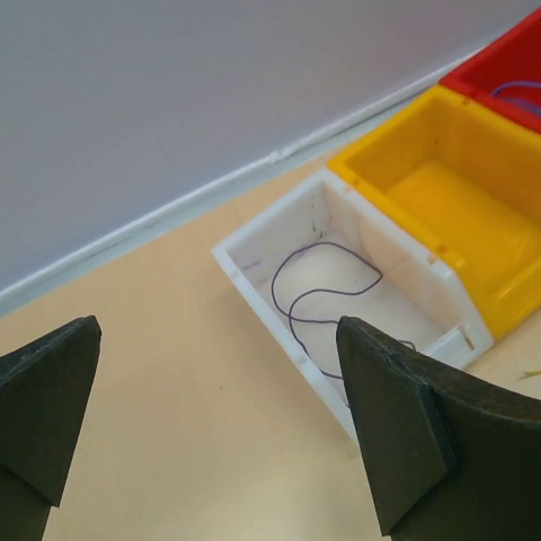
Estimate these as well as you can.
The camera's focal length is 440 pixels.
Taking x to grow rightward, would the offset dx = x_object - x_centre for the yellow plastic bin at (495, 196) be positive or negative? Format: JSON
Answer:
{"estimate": "positive"}
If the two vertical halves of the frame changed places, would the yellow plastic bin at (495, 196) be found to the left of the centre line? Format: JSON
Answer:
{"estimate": "yes"}
